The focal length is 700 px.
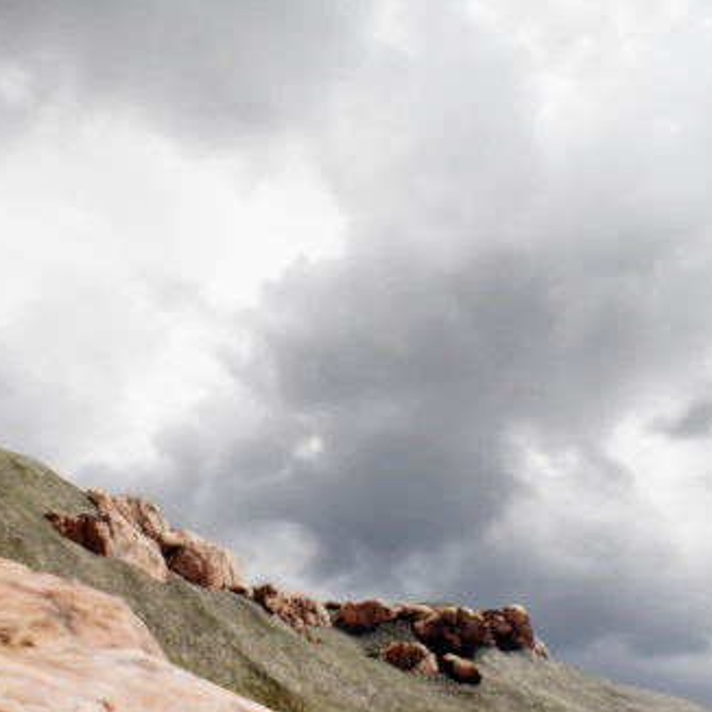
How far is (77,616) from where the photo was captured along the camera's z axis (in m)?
22.7

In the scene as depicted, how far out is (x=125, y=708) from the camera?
18425mm

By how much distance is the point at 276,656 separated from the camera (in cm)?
7745

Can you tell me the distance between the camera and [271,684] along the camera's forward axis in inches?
2639

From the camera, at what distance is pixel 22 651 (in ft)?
63.3

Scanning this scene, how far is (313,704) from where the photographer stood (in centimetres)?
6630

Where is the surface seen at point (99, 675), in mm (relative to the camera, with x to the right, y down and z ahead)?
(-7386, 9092, 19382)

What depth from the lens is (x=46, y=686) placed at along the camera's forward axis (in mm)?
17198

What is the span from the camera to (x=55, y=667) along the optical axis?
18898mm

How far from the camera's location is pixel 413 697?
81.0 meters
